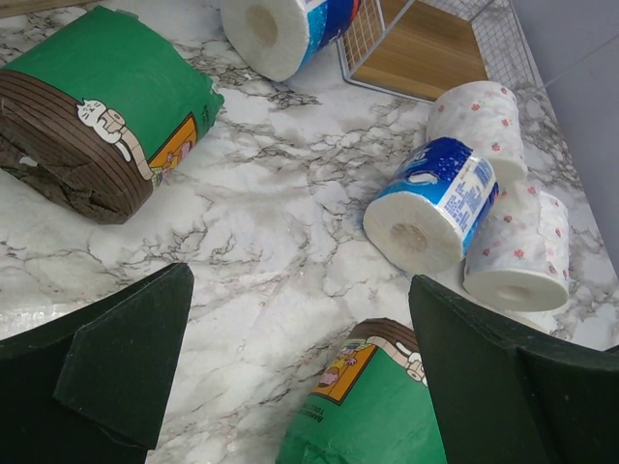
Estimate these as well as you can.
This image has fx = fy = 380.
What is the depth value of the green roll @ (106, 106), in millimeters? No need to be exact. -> 231 millimetres.
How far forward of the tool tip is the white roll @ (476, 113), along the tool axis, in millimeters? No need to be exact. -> 311 millimetres.
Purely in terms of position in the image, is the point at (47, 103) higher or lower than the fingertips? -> Higher.
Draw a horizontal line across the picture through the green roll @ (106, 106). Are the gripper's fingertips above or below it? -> Below.
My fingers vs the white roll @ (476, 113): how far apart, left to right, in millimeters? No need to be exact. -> Right: 199 millimetres.
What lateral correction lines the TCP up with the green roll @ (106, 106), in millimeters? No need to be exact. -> Left: 120 millimetres.
